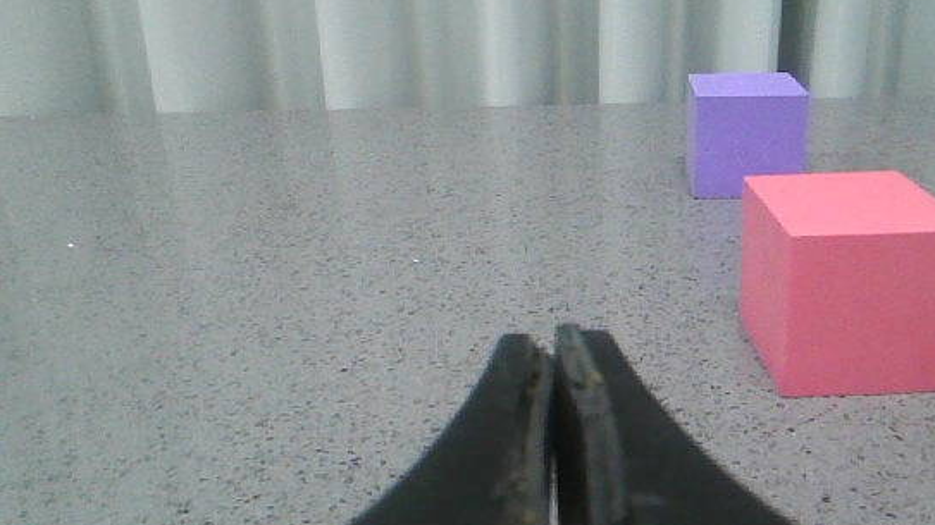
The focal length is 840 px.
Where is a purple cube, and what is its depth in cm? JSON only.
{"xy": [744, 133], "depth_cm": 46.5}
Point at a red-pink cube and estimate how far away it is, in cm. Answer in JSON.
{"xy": [856, 277], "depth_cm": 27.6}
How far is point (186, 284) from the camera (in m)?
0.390
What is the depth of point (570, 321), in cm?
34.6
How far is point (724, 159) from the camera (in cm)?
47.1
